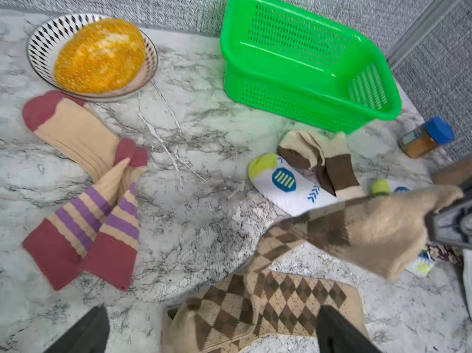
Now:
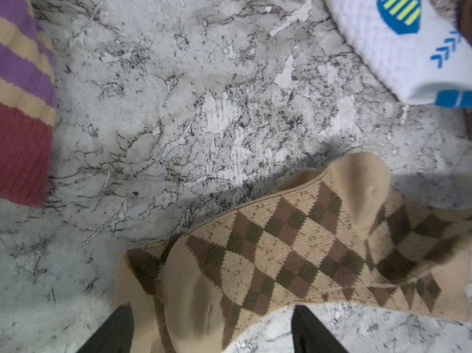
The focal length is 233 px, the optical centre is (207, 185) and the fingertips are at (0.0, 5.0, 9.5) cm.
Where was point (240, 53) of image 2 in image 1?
[215, 208]
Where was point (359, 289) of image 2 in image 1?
[296, 326]
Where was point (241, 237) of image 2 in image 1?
[213, 295]
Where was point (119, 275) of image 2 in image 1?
[163, 326]
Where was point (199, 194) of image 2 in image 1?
[201, 278]
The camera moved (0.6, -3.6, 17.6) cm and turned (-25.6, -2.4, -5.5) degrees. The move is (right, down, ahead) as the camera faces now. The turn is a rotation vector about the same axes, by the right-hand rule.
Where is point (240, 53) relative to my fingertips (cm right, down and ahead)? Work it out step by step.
Match in image 1: (215, 208)
Lens distortion: small, but non-square pixels can throw off triangulation
Estimated depth ≈ 16.9 cm
Right of the camera ≈ 2.4 cm
Down from the camera ≈ -9.0 cm
Offset = (right, down, depth) − fingertips = (2.4, -9.0, 16.9) − (0.0, 5.0, 9.5) = (2.4, -14.0, 7.4) cm
Between the fingers? no
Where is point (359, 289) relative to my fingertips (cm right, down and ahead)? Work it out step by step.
Match in image 1: (296, 326)
Lens distortion: small
Corrected for the turn = (296, 326) rotated by (25.6, 2.4, 5.5) degrees = (286, 216)
Disparity in x = 286 − 359 = -73 px
Pixels from centre = 286 − 207 = 79 px
Depth = (focal length × move right − pixels from centre × move ahead) ÷ disparity = (233 × 0.6 − 79 × 17.6) ÷ (-73) = (139.8 − 1390.4) ÷ (-73) = -1250.6 ÷ (-73) = 17.1 cm
Right of the camera ≈ 11.1 cm
Down from the camera ≈ 7.2 cm
Offset = (right, down, depth) − fingertips = (11.1, 7.2, 17.1) − (0.0, 5.0, 9.5) = (11.1, 2.2, 7.6) cm
Between the fingers? no
